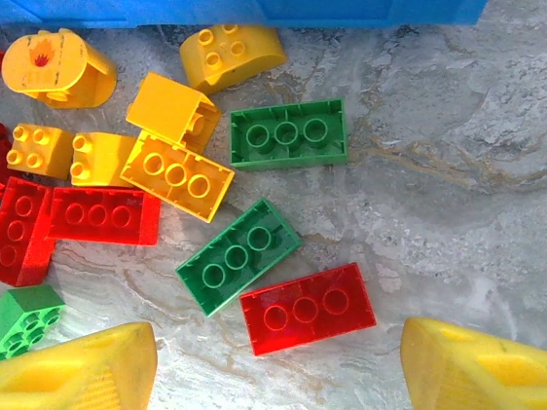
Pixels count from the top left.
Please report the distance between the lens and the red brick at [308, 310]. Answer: Approximately 7.7 inches
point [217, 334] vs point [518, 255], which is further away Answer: Point [217, 334]
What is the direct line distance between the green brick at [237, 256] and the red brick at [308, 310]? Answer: Approximately 1.9 inches
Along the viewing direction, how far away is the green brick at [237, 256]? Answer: Approximately 8.3 inches
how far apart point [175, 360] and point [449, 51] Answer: Approximately 9.5 inches
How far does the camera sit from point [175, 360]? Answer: Approximately 9.0 inches
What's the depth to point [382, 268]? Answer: Approximately 8.2 inches
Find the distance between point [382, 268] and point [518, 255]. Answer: Approximately 2.7 inches
